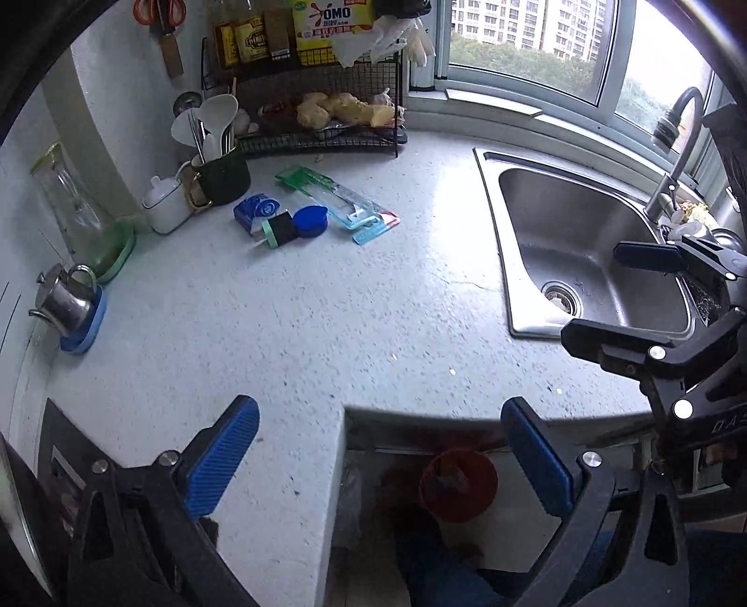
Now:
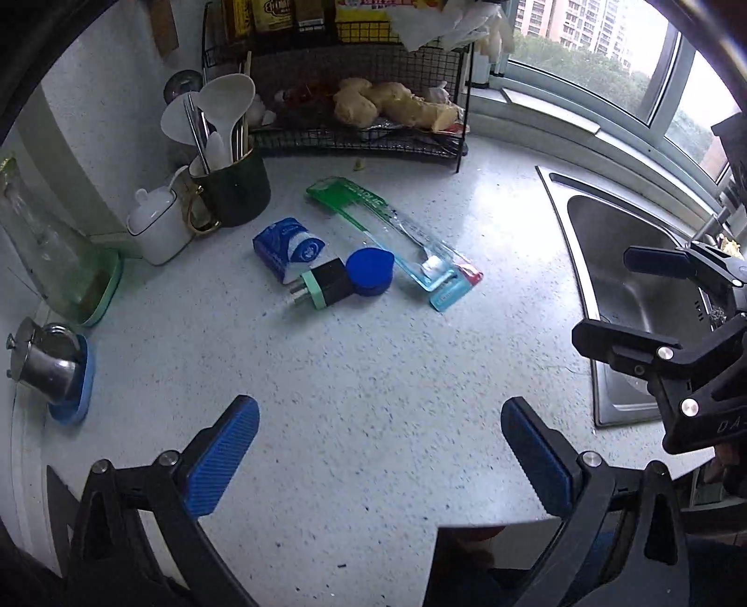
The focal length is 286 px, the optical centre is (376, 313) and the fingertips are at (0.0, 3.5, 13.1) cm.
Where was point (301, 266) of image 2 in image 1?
[262, 219]
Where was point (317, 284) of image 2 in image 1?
[270, 228]
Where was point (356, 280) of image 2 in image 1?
[299, 225]
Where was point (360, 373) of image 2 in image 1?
[294, 284]
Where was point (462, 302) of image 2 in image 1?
[379, 238]
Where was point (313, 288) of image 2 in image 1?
[267, 231]
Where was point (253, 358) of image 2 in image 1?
[223, 282]
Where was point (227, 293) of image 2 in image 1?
[211, 245]
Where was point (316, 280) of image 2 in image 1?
[270, 226]
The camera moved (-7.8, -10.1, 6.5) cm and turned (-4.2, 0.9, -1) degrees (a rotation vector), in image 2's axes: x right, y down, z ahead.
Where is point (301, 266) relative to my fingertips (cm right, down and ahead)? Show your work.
Same point in image 1: (262, 219)
Lens distortion: too large to triangulate
Depth ≈ 25.7 cm
Right of the camera ≈ -6.9 cm
Down from the camera ≈ -4.3 cm
From the fingertips = (right, down, depth) − fingertips = (-6.9, -4.3, 25.7) − (0.0, 3.5, 13.1) = (-6.9, -7.8, 12.6) cm
Is that point where the fingertips would close? no
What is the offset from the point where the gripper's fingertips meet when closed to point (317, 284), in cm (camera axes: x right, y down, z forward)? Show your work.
Same point in image 1: (270, 228)
Lens distortion: too large to triangulate
Depth ≈ 24.1 cm
Right of the camera = (x − centre x) × depth ÷ focal length = (317 − 376) × 24.1 ÷ 286 = -5.0 cm
Down from the camera = (y − centre y) × depth ÷ focal length = (284 − 313) × 24.1 ÷ 286 = -2.4 cm
From the fingertips = (right, down, depth) − fingertips = (-5.0, -2.4, 24.1) − (0.0, 3.5, 13.1) = (-5.0, -5.9, 11.0) cm
Is that point where the fingertips would close? no
